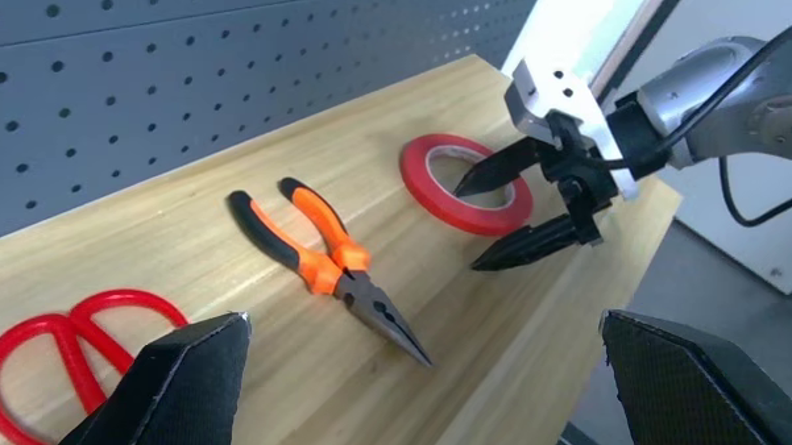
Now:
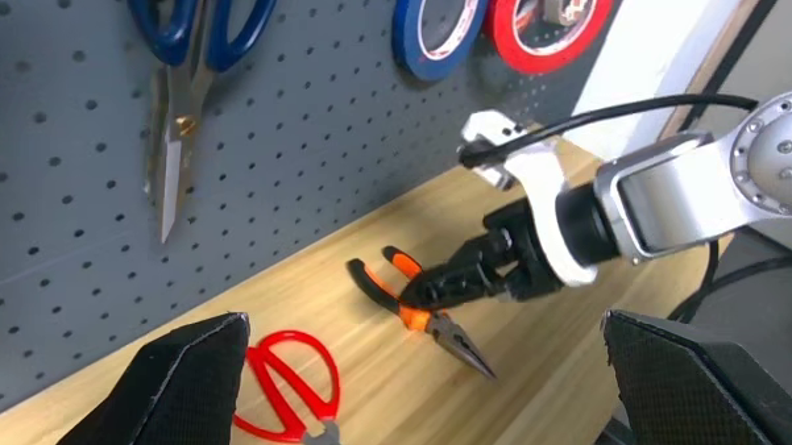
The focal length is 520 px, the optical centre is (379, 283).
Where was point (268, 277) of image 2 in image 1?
[104, 209]
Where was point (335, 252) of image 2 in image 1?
[211, 180]
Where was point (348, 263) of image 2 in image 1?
[228, 198]
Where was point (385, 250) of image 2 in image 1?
[282, 183]
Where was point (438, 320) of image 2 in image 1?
[352, 281]
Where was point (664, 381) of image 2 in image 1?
on the gripper
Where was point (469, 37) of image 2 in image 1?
out of view
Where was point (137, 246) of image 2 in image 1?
out of view
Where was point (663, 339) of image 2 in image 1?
on the gripper
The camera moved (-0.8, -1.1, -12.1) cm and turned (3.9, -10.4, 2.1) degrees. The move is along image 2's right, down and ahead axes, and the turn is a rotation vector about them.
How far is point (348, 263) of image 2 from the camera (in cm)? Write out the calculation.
Match in image 1: (228, 198)
Lens distortion: small
With the camera's turn undone = (228, 198) rotated by (-3.9, 10.4, -2.1) degrees = (325, 240)
Disparity in x = 325 - 348 = -23 px
Pixels from centre = 325 - 379 = -54 px
Depth = (focal length * move right - pixels from centre * move ahead) / disparity = (520 * (-0.8) - (-54) * (-12.1)) / (-23) = (-416 - 653.4) / (-23) = -1069.4 / (-23) = 46.5 cm
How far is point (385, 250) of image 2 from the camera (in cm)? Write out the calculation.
Match in image 1: (282, 183)
Lens distortion: small
With the camera's turn undone = (282, 183) rotated by (-3.9, 10.4, -2.1) degrees = (375, 223)
Disparity in y = 223 - 250 = -27 px
Pixels from centre = 223 - 283 = -60 px
Depth = (focal length * move down - pixels from centre * move ahead) / disparity = (520 * (-1.1) - (-60) * (-12.1)) / (-27) = (-572 - 726) / (-27) = -1298 / (-27) = 48.1 cm
